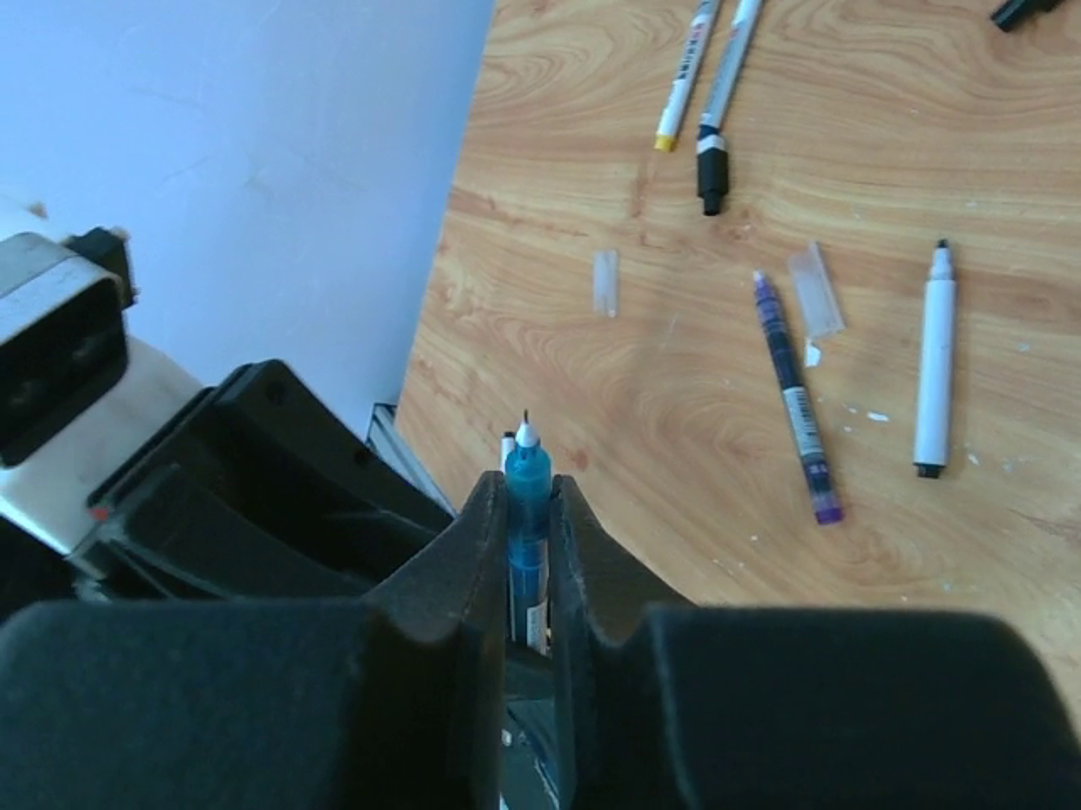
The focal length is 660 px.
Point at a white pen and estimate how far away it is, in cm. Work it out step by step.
Location: (939, 299)
Edges: (930, 476), (940, 240)
Apparent span = sqrt((940 - 930)^2 + (476 - 240)^2) = 236 px
Real span ≈ 8.6 cm
Distance = focal length * real span / apparent span = 660 * 8.6 / 236 = 24.1 cm
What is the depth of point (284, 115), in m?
0.636
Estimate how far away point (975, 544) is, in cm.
22.1
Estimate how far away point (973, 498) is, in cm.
22.3
